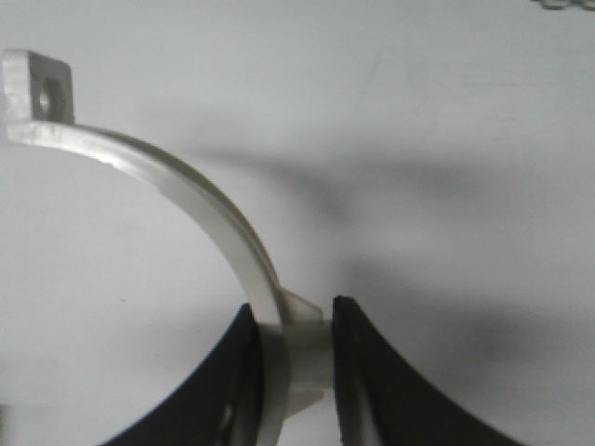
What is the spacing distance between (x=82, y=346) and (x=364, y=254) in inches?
4.93

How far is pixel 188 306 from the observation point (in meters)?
0.195

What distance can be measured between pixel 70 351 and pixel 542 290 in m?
0.204

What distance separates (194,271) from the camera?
0.195 m

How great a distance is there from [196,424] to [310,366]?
1.81 inches

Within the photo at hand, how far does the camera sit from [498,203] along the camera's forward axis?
0.657 feet

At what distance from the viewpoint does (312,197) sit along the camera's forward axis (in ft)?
0.644

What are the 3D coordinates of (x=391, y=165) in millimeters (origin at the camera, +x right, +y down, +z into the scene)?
(42, -20, 198)

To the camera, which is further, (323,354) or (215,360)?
(323,354)

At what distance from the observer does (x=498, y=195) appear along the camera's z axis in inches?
7.88

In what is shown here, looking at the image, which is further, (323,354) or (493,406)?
(493,406)

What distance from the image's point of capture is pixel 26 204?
19.1 centimetres

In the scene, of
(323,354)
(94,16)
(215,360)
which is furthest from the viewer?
(94,16)

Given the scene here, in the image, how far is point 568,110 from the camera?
200 millimetres

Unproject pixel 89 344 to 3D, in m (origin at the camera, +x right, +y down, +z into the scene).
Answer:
(-0.086, 0.055, 0.193)

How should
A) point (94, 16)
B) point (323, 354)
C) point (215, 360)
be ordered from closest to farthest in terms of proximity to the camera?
point (215, 360) < point (323, 354) < point (94, 16)

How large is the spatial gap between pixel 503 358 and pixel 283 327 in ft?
0.466

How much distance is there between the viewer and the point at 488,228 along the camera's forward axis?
20.0cm

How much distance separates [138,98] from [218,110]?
1.29 inches

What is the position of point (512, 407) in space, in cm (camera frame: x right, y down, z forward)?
(9.6, 8.6, 20.3)

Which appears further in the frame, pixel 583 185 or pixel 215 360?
pixel 583 185

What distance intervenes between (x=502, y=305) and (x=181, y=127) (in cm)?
15.8

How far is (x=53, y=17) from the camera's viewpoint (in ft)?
0.619
